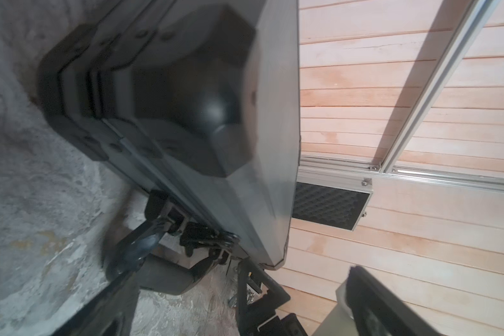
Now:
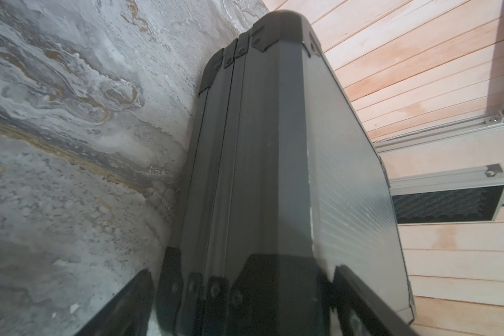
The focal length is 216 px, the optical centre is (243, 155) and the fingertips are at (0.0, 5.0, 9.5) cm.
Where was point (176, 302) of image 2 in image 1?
[74, 54]
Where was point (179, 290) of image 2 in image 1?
[83, 47]
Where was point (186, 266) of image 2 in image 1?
[102, 32]
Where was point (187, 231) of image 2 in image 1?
[113, 15]
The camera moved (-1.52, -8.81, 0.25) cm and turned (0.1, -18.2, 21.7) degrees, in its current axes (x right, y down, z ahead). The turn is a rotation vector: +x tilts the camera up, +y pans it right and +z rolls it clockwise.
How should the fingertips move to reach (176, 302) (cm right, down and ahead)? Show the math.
Same point in image 1: (74, 54)
Lens distortion: small, but non-square pixels can throw off triangulation
Estimated depth ~ 11.3 cm
Right of the camera ~ -3.5 cm
Down from the camera ~ 7.2 cm
From the fingertips = (right, down, depth) - fingertips = (-3.5, 7.2, 11.3) - (0.0, 5.0, 9.5) = (-3.5, 2.2, 1.8) cm
Between the fingers? no
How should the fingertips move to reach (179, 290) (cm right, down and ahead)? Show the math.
Same point in image 1: (83, 47)
Lens distortion: small
Corrected for the turn = (83, 47) rotated by (-0.1, 18.2, -21.7) degrees = (148, 110)
Disparity in y = 110 - 290 = -180 px
Pixels from centre = 110 - 155 = -45 px
Depth = (focal length * move down - pixels from centre * move ahead) / disparity = (216 * (-8.81) - (-45) * 0.25) / (-180) = (-1902.96 - (-11.25)) / (-180) = -1891.71 / (-180) = 10.5 cm
Right of the camera ~ -3.1 cm
Down from the camera ~ 6.2 cm
From the fingertips = (right, down, depth) - fingertips = (-3.1, 6.2, 10.5) - (0.0, 5.0, 9.5) = (-3.1, 1.2, 1.0) cm
Between the fingers? maybe
